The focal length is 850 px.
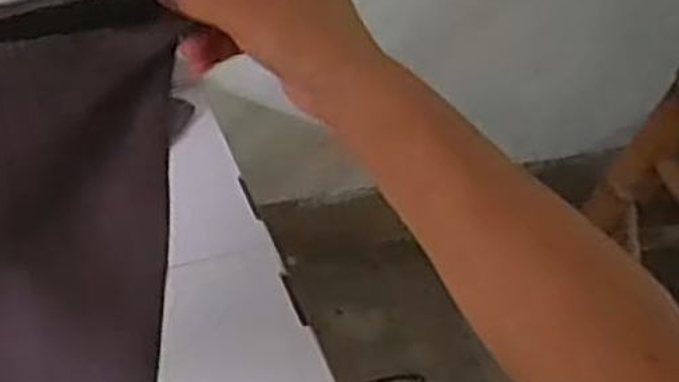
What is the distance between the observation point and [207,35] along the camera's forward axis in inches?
16.55

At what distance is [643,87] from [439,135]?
82.6cm

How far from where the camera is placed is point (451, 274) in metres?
0.43

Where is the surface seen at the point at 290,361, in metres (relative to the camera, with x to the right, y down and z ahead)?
(-0.049, 0.158, 0.814)

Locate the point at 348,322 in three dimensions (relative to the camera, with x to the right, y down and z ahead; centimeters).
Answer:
(0.6, 18.8, 126.8)

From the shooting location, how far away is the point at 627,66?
115.3cm

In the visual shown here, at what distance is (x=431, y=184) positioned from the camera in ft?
1.35

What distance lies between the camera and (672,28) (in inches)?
42.84

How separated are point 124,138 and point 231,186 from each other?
0.45 metres

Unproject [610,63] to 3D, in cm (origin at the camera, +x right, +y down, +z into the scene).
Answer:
(33.0, -16.3, 116.4)

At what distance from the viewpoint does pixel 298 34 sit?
40.2 centimetres

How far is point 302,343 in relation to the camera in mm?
812

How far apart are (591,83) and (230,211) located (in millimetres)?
554

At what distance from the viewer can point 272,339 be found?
0.82 metres

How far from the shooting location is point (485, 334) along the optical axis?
0.43 metres
